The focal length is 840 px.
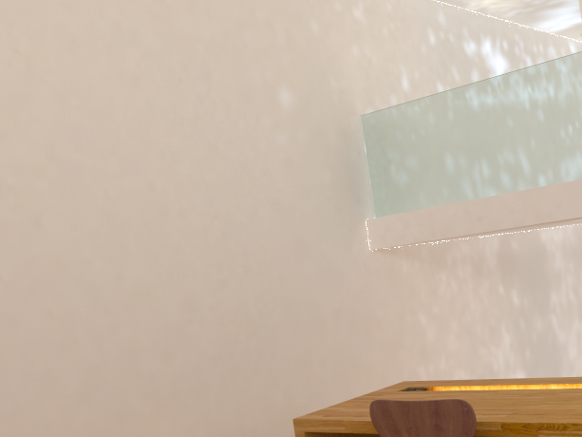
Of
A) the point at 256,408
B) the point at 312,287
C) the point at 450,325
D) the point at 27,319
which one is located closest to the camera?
the point at 27,319

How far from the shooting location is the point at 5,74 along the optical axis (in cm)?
407

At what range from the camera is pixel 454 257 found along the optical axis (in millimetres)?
6962

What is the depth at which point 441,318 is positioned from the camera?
6.67m

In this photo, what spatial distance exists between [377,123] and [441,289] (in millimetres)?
1504

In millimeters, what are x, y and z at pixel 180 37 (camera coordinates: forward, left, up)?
(4994, 650, 1065)

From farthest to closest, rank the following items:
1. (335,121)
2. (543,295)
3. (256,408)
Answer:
(543,295) > (335,121) > (256,408)

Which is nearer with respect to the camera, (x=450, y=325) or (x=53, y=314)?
(x=53, y=314)

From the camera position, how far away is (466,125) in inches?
223

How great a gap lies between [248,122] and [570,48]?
18.0 ft

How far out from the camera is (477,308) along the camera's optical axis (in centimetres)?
712

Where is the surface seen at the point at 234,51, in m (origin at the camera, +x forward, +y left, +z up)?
(5.33, 0.35, 1.05)

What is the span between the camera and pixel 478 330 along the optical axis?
7.08 meters

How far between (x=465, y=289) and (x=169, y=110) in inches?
130

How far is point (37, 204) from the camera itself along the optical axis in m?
4.09

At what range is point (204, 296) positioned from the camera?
15.8 feet

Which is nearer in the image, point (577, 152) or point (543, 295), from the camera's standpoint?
point (577, 152)

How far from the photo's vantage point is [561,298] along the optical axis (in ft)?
27.5

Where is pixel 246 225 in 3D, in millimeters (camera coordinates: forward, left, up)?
(5169, 275, -45)

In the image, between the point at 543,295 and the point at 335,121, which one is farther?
the point at 543,295

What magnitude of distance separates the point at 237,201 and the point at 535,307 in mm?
3937

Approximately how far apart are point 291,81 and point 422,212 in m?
1.27

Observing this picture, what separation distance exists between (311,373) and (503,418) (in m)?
2.86
